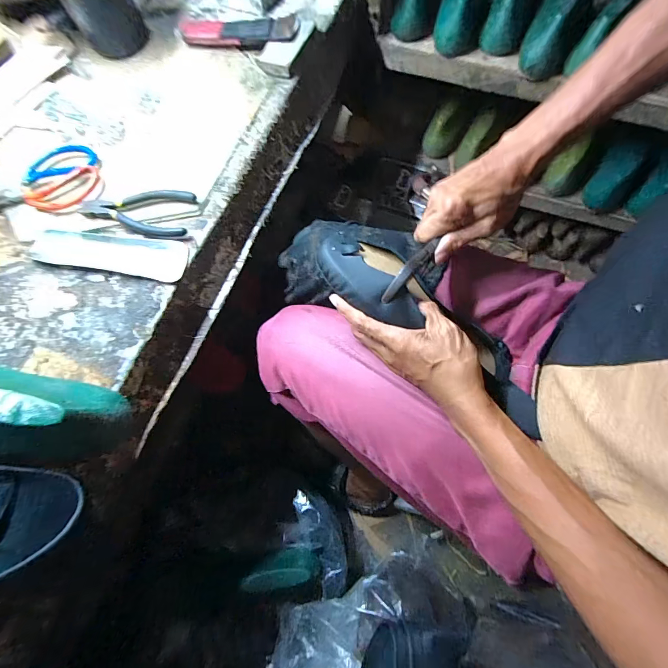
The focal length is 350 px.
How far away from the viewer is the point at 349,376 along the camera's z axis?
0.417m

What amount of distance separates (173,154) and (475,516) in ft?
1.951

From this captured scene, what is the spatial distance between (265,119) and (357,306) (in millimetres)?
315

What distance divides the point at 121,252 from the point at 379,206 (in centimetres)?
63.2

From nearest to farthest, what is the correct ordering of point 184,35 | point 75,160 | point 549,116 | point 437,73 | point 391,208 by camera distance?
point 549,116 < point 75,160 < point 184,35 < point 437,73 < point 391,208

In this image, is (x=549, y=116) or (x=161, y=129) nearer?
(x=549, y=116)

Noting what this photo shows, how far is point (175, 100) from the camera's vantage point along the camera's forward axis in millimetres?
516

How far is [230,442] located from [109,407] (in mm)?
436

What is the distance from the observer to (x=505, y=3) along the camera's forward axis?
57.7 cm

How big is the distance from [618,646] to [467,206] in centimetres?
37.2

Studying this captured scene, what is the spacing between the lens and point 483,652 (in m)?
0.570

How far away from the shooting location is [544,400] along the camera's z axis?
336 millimetres

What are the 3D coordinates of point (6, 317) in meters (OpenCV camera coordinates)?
(-0.389, -0.020, 0.420)

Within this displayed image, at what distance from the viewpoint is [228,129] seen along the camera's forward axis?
493 mm

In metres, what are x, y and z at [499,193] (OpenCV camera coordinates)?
(0.172, -0.146, 0.367)

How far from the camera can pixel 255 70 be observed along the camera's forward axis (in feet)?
1.717

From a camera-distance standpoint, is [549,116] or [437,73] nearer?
[549,116]

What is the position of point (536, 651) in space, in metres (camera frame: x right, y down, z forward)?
(0.324, 0.508, 0.566)

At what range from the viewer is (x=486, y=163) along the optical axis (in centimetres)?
38.5

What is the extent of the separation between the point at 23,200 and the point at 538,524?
0.691m

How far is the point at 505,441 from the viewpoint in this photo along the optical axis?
0.322 metres

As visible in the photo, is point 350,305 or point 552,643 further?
point 552,643

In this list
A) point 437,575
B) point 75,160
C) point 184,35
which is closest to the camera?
point 75,160
